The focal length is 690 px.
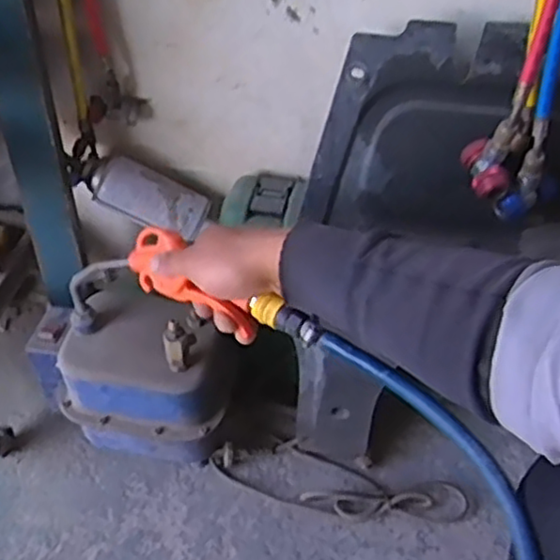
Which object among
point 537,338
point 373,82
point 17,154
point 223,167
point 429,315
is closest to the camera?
point 537,338

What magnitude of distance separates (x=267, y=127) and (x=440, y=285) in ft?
1.29

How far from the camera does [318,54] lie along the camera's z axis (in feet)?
2.24

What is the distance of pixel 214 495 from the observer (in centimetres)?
82.8

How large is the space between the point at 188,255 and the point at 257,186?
250 millimetres

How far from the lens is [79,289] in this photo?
2.398 ft

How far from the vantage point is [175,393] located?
721 mm

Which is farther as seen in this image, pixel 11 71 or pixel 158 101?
pixel 158 101

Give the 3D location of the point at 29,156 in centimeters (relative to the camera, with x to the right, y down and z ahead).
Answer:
(-26.4, -13.0, 71.7)

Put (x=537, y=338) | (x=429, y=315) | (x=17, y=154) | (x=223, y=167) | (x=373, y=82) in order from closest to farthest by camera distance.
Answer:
(x=537, y=338) → (x=429, y=315) → (x=373, y=82) → (x=17, y=154) → (x=223, y=167)

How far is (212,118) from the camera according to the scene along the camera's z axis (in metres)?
0.77

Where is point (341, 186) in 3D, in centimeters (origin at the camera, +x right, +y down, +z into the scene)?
(6.1, -9.4, 68.8)

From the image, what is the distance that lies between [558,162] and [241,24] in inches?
13.07

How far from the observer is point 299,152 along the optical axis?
78.0 centimetres

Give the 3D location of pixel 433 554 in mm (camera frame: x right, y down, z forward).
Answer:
(176, 316, 792)

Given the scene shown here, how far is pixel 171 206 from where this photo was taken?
798 millimetres

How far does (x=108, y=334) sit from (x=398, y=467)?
395mm

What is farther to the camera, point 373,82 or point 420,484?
point 420,484

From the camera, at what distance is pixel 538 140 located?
57.4 cm

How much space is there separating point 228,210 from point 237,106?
0.376ft

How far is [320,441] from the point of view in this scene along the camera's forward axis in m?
0.84

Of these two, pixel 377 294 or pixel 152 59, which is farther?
pixel 152 59

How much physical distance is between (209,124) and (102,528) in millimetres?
486
